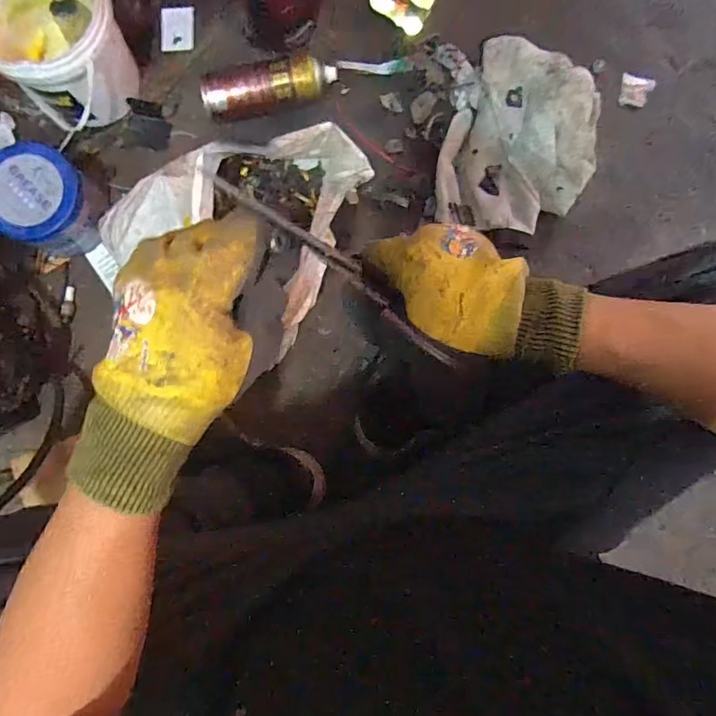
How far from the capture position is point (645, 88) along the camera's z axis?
2.484 feet

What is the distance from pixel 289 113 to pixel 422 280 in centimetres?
52.3

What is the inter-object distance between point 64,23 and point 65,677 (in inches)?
29.23

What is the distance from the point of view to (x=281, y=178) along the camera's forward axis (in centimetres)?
68.5

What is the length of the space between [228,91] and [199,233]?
510mm

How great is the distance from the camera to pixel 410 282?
296 millimetres

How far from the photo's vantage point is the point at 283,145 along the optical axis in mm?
603

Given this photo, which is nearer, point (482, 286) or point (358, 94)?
point (482, 286)

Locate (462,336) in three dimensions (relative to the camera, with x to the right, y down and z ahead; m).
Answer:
(0.064, -0.014, 0.296)

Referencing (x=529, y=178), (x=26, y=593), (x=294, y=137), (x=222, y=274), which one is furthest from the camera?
(x=529, y=178)

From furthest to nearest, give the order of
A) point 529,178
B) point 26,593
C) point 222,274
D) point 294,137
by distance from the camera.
point 529,178 > point 294,137 > point 26,593 > point 222,274

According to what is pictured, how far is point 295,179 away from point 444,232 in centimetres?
44.2

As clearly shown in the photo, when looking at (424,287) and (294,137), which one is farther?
(294,137)

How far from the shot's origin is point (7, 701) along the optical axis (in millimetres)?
250

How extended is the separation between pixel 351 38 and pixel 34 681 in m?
0.81

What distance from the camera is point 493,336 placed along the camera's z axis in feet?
0.97

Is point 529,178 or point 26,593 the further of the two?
point 529,178

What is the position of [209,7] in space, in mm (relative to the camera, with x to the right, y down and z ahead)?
(-222, -522, 716)

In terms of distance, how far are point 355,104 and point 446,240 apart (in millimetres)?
516

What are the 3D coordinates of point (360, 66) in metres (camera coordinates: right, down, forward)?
(0.004, -0.432, 0.713)

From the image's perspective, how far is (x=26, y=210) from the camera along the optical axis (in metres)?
0.61

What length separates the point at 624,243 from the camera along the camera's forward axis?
2.402 ft

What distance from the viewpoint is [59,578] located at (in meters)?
0.26
